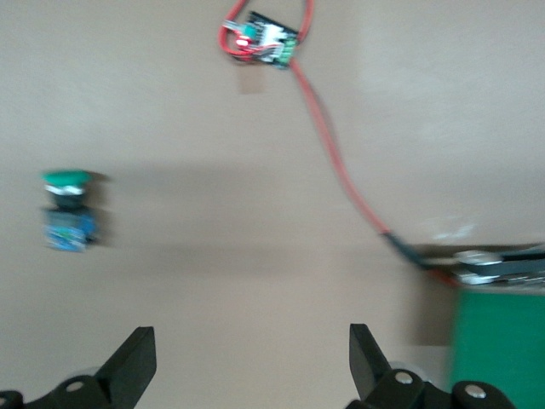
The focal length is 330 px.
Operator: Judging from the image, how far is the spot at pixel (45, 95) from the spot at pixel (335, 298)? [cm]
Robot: 36.1 cm
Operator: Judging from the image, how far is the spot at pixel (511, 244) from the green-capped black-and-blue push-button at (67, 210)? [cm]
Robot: 44.6 cm
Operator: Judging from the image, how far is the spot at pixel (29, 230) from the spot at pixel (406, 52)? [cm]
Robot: 42.7 cm
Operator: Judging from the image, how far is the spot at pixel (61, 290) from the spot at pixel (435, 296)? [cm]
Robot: 41.3 cm
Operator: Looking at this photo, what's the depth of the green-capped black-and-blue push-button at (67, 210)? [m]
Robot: 0.323 m
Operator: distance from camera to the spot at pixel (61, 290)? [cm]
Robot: 37.1 cm
